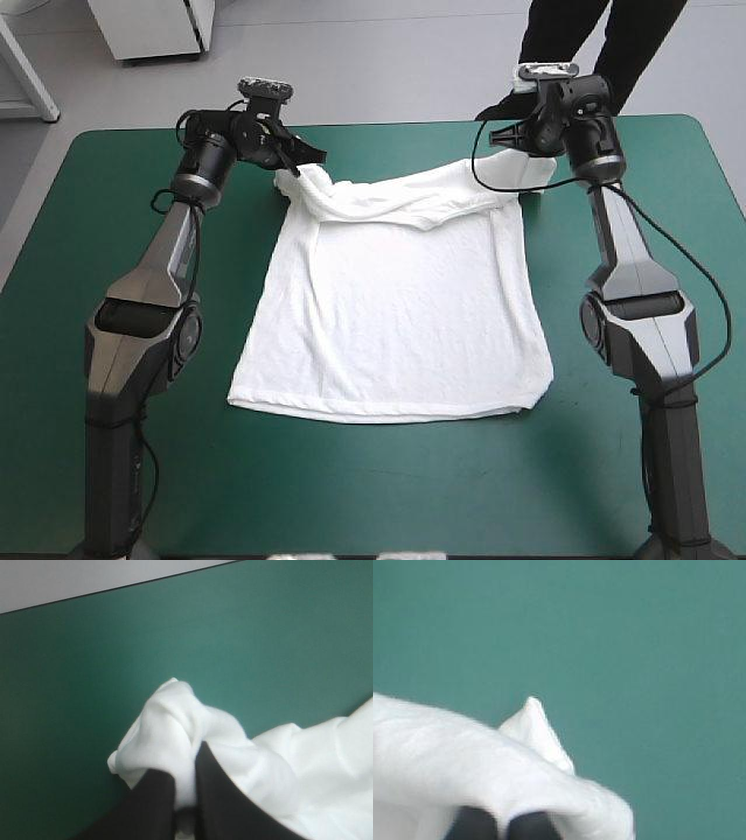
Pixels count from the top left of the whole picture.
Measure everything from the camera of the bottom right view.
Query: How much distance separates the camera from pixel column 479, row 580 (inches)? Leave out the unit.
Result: 9.5
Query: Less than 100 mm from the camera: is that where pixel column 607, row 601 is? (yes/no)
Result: No
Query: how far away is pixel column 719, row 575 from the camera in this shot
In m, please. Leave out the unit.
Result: 0.258
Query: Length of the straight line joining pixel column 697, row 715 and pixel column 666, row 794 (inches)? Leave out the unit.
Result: 1.4
